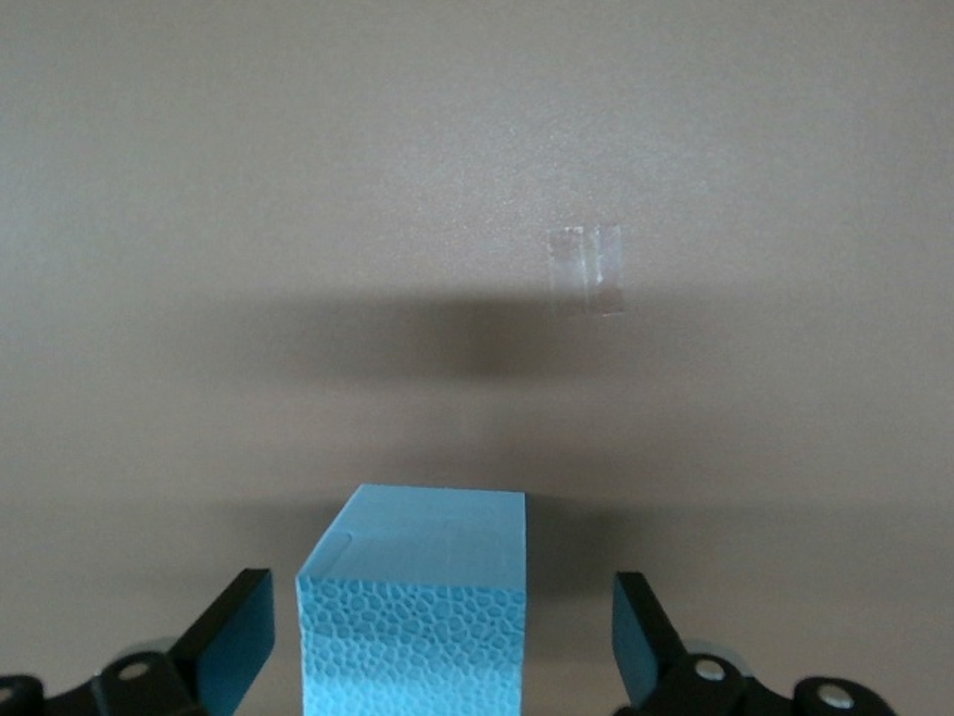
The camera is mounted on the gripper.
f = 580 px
Q1. distance camera the blue block at (415, 598)
[a] 6.3 in [b] 13.9 in [c] 2.9 in
A1. [a] 6.3 in

Q2. I'd like to know the vertical offset, gripper frame, from my fingers' line to the blue block at (415, 598).
A2. 0.1 in down

Q3. Sideways adjustment for the blue block at (415, 598)?
A3. 0.3 in to the left

